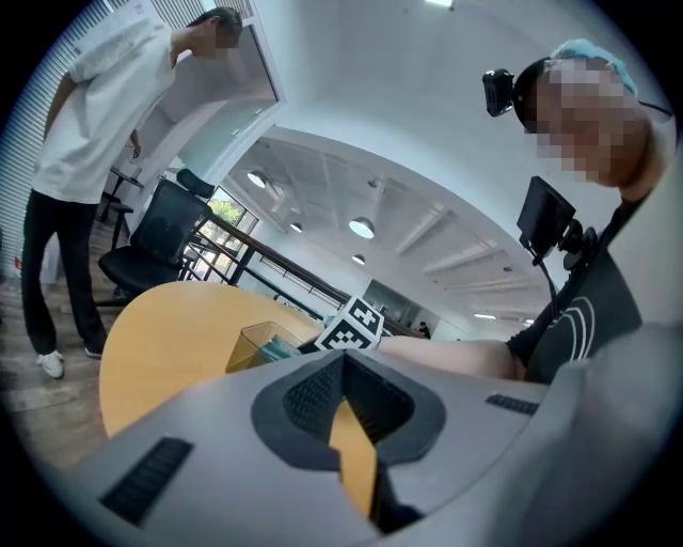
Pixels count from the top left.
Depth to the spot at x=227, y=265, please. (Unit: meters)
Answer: 4.906 m, roughly.
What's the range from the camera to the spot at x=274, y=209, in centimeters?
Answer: Looks like 362.0 cm.
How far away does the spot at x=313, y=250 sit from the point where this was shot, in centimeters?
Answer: Depth: 578.5 cm.
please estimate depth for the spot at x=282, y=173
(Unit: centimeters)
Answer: 377.3 cm.
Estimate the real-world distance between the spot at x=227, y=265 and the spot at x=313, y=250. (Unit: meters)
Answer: I get 3.073 m.
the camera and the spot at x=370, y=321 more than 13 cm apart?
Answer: Yes
